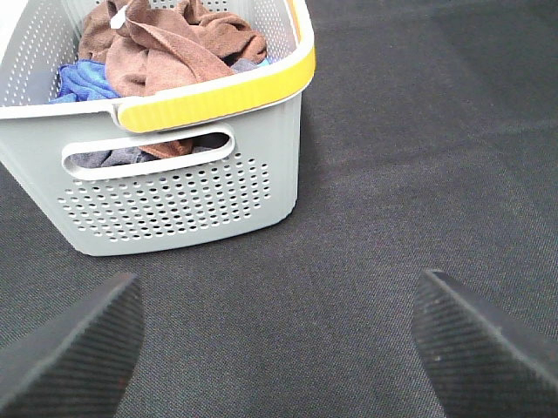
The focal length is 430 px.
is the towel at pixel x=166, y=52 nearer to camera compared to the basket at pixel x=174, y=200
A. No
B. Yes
A

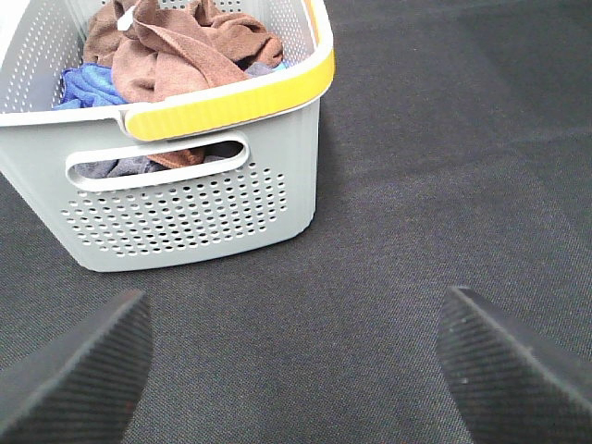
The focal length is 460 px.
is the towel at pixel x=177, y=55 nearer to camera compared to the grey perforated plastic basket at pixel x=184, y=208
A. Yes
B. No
B

